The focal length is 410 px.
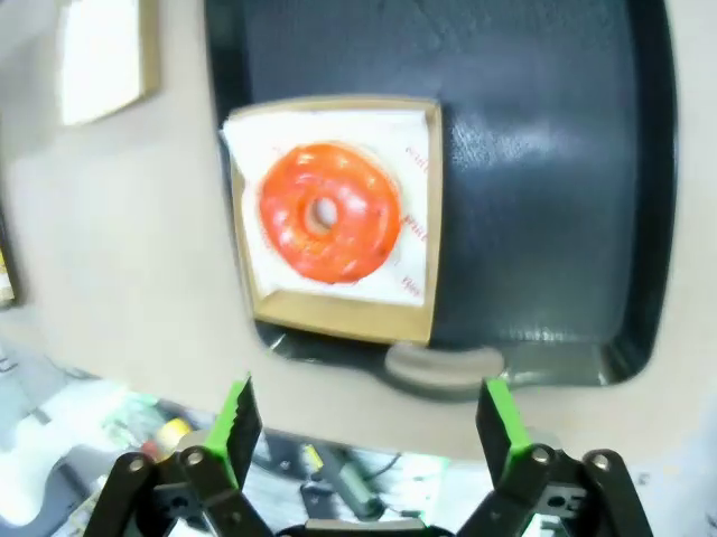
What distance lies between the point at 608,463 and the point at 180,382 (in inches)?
17.28

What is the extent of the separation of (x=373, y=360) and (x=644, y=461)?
0.859 feet

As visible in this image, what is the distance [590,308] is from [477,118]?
0.478 feet

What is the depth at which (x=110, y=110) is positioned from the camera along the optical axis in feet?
0.99

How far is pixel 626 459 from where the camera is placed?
27.3cm

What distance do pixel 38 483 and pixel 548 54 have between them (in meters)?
0.97

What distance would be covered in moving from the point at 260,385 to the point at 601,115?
1.177ft

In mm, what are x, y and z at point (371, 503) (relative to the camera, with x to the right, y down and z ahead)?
(18, 344, 552)

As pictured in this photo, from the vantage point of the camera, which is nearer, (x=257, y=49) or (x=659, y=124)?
(x=659, y=124)

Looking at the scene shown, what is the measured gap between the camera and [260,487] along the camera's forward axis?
2.272 ft

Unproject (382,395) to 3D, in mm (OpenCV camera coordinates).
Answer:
(19, 99, 330)

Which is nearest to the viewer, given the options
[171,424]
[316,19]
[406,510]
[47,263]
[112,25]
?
[316,19]

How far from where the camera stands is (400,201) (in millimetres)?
229

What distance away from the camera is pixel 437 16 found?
0.21 meters

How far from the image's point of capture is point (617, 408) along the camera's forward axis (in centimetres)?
26.3

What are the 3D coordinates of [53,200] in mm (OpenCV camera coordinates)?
(-380, -96, 396)

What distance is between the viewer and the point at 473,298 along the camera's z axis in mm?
268

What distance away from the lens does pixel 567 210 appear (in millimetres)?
227

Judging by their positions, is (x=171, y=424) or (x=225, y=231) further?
(x=171, y=424)

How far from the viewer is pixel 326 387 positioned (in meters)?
0.35

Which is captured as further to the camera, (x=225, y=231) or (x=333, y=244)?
(x=225, y=231)

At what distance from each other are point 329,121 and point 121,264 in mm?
298

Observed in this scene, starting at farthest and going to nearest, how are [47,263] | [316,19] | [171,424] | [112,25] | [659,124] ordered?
[171,424], [47,263], [112,25], [316,19], [659,124]
